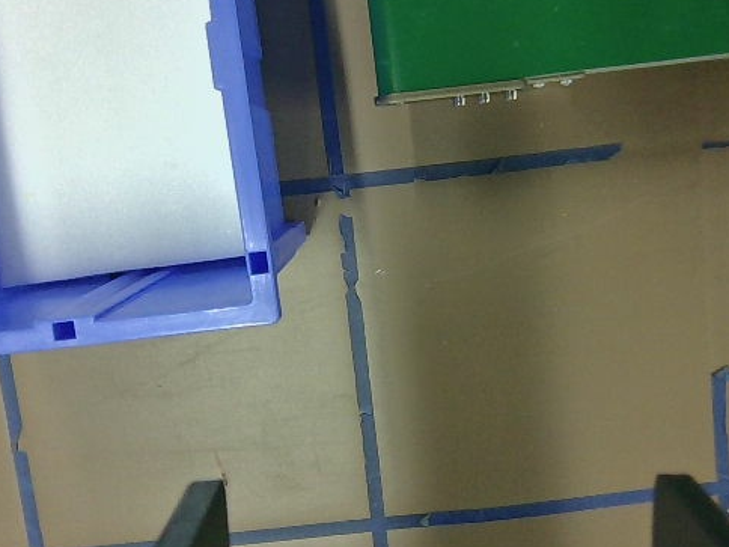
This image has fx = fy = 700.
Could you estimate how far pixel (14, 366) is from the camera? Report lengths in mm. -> 486 mm
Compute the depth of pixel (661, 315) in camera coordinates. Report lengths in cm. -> 46.0 cm
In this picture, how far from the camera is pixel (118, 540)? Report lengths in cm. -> 50.6 cm
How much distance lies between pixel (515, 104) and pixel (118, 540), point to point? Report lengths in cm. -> 40.7 cm
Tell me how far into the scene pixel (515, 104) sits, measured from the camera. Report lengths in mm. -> 440 mm
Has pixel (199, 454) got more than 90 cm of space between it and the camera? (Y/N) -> N
